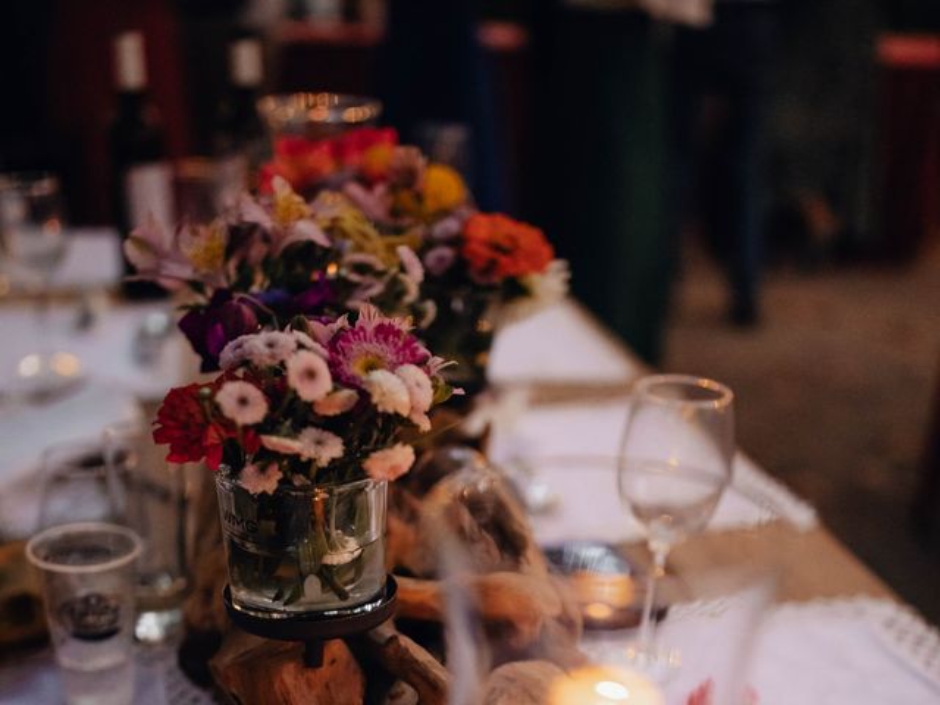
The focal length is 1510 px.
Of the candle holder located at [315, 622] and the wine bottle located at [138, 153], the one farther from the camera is the wine bottle.
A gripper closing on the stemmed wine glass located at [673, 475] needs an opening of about 7.5 cm.
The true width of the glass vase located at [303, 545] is 8.9 cm.
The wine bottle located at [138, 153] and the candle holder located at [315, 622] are 98.5 cm apart.
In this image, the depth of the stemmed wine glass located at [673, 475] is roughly 101.5 cm.
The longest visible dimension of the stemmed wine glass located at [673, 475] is 20.0 cm.
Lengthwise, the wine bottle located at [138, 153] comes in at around 28.7 cm.
